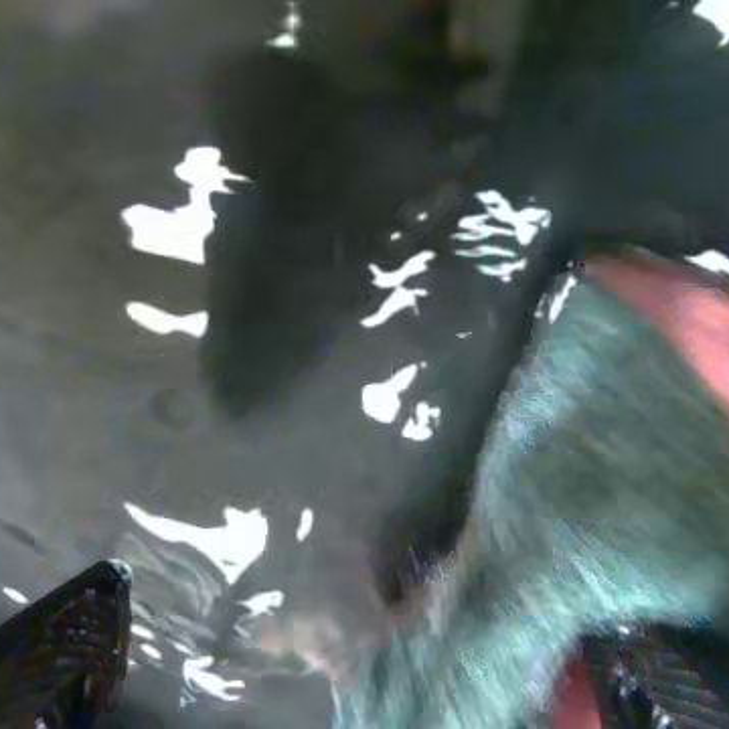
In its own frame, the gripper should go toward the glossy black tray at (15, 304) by 0.055 meters to the left and 0.035 meters up.
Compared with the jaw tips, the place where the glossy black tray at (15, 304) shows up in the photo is higher.
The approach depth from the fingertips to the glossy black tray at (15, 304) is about 0.028 meters.
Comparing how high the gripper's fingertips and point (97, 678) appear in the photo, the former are higher.
